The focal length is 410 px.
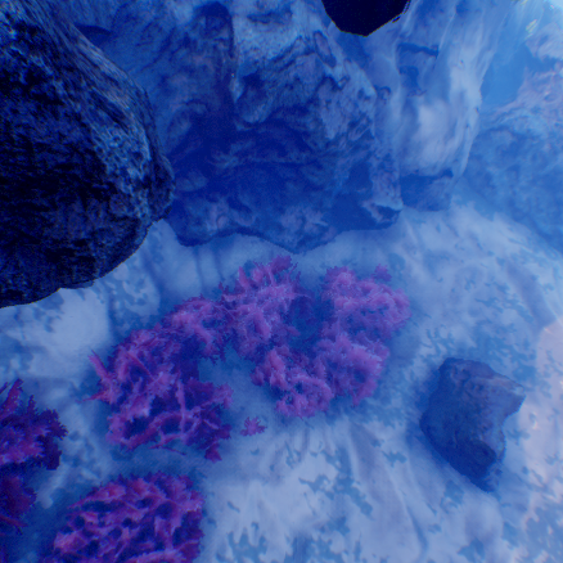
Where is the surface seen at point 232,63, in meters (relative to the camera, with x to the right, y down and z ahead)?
(-0.61, -2.68, 5.36)

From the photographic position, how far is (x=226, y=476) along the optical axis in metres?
5.78

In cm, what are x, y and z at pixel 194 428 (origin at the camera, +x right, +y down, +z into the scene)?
(-123, 210, 568)

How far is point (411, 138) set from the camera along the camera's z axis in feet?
27.7

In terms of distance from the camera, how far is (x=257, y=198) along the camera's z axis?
8134mm

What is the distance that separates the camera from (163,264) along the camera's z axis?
712 centimetres

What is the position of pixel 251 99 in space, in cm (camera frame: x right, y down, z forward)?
(-40, -238, 568)

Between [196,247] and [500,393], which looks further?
[196,247]

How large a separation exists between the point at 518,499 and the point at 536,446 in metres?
1.16

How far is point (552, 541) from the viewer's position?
22.1ft

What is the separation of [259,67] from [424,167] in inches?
188

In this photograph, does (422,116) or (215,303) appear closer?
(215,303)

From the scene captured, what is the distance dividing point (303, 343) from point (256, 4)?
5.19 metres

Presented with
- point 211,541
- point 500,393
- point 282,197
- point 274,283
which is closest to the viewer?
point 211,541

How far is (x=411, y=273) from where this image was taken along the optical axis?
29.6 ft

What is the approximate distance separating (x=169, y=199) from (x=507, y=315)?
8.24 m

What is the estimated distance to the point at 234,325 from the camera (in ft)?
22.9

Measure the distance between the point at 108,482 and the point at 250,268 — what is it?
4.30m

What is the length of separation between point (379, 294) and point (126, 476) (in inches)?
211

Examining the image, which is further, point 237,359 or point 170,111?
point 237,359

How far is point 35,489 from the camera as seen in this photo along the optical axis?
4490 mm

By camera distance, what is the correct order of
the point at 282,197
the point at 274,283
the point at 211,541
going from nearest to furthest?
the point at 211,541 → the point at 274,283 → the point at 282,197

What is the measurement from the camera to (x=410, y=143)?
27.8 feet
